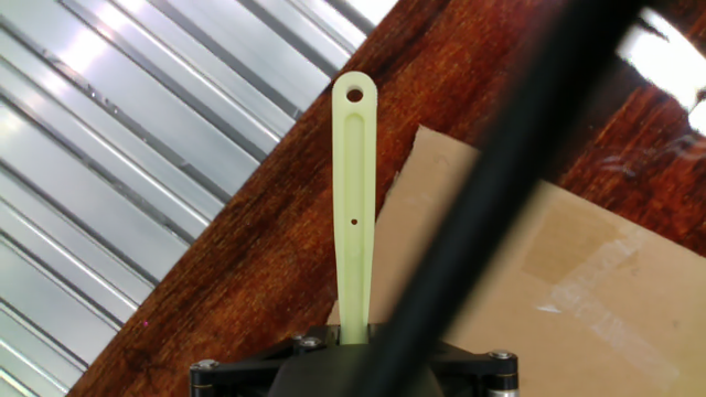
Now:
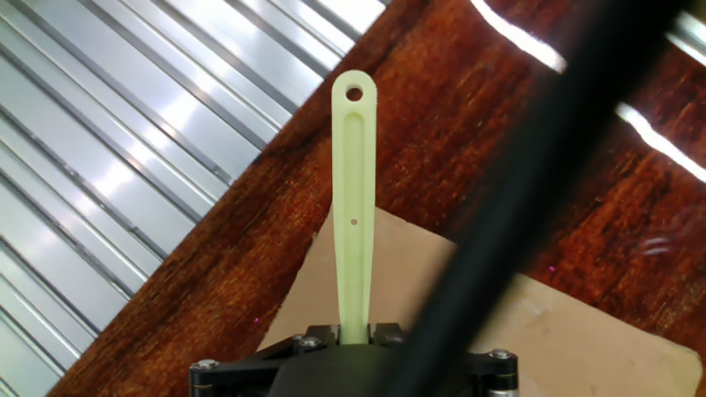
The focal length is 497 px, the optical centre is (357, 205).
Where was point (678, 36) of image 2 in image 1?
out of view
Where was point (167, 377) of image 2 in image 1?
[239, 327]
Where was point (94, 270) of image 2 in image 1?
[143, 214]
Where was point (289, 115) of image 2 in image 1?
[363, 34]
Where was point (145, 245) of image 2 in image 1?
[201, 185]
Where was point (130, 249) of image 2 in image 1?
[185, 190]
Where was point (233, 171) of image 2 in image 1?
[300, 100]
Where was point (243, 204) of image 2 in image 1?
[313, 139]
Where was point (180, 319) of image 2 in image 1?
[249, 265]
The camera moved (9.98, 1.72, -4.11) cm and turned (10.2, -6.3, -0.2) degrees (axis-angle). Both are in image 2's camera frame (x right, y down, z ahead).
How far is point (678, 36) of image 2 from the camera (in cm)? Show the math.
In image 1: out of view, so can't triangulate
Depth by eye ~ 39.2 cm
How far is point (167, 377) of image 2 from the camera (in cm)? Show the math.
In image 1: (239, 327)
Lens distortion: small
With the camera's turn undone = (239, 327) rotated by (-10.2, 6.3, 0.2) degrees = (290, 422)
Parallax in x = 290 - 167 = 123 px
Pixels from centre = 290 - 357 = -67 px
Depth = (focal length * move right - pixels from centre * move ahead) / parallax = (497 * 9.98 - (-67) * (-4.11)) / 123 = (4960.06 - 275.37) / 123 = 4684.69 / 123 = 38.1 cm
